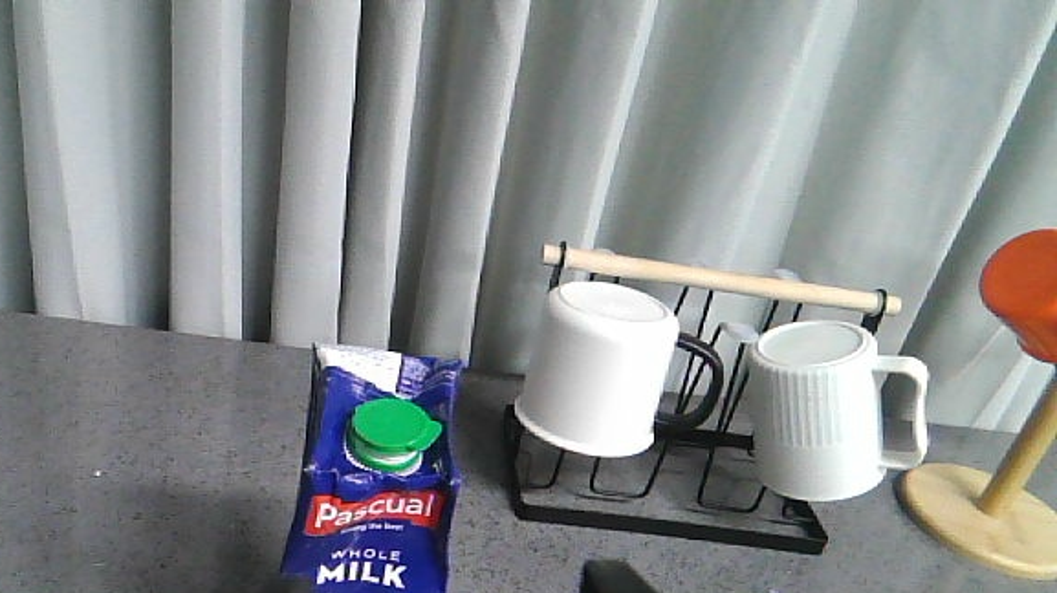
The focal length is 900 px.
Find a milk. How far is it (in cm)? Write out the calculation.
Position in the image: (376, 586)
Edge pixels: (285, 557), (447, 576)
Size in pixels = sqrt((447 - 285)^2 + (576 - 557)^2) = 163 px
True size: about 6.7 cm
Distance = focal length * true size / size in pixels = 900 * 6.7 / 163 = 37.0 cm
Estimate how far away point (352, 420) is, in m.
0.35
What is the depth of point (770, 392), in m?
0.59
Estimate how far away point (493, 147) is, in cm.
70.9
